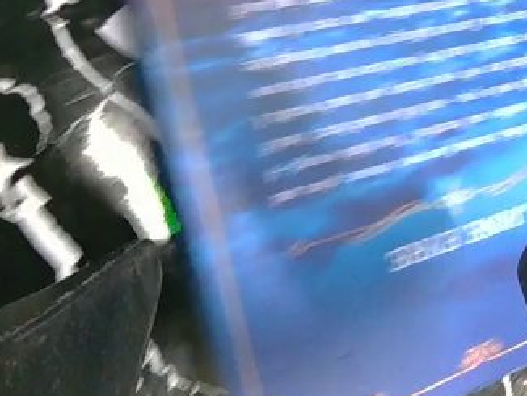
sideways move needed to align with the blue book @ (395, 88)?
Answer: 0.5 inches right
Along the gripper's pointing direction, how far is the fingertip plane from the blue book @ (395, 88)?
Answer: 1.5 inches
